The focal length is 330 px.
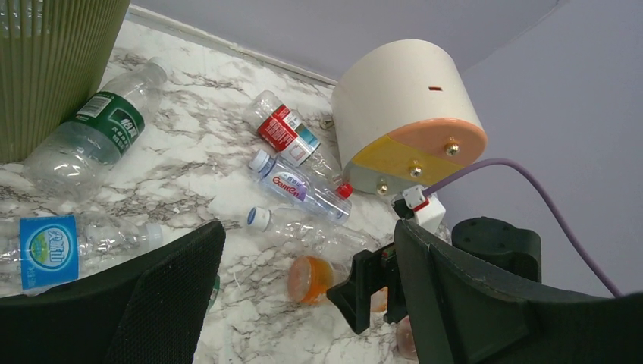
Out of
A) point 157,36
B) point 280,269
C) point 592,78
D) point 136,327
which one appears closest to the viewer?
point 136,327

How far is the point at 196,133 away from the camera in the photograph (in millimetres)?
490

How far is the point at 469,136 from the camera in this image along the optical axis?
505mm

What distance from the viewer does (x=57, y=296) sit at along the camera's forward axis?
6.7 centimetres

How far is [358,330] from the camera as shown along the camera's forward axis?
1.233 feet

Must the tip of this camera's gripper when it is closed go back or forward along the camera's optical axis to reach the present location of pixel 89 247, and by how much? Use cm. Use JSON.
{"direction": "forward", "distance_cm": 16.6}

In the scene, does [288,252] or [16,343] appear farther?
[288,252]

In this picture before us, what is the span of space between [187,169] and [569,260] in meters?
0.740

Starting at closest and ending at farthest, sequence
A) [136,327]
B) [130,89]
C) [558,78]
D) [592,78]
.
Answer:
[136,327], [130,89], [592,78], [558,78]

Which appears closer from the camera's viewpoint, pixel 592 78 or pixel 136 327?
pixel 136 327

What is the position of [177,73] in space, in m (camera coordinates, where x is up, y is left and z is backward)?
(0.177, 0.231, -0.512)

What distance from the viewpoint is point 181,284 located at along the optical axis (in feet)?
0.349

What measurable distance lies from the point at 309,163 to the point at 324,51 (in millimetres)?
290

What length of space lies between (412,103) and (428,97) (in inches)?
1.01

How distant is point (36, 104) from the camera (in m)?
0.281

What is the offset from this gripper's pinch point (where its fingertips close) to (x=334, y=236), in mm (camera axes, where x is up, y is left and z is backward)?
(-69, -24, -427)

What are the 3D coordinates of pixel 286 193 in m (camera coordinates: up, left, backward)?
(-0.012, 0.058, -0.508)

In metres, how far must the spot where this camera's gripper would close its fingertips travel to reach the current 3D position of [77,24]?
0.239

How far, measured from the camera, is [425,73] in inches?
19.68

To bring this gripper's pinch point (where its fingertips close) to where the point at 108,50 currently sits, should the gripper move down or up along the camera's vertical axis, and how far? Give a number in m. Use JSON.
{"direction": "up", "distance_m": 0.162}

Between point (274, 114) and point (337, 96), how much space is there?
0.146 meters

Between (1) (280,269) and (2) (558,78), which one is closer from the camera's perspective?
(1) (280,269)

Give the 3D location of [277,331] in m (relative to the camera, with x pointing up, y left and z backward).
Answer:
(-0.197, 0.063, -0.444)

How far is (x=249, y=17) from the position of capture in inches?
22.82

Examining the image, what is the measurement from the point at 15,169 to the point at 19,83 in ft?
0.478

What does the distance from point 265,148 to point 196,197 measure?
0.511 feet

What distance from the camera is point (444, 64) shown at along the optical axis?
1.755 feet
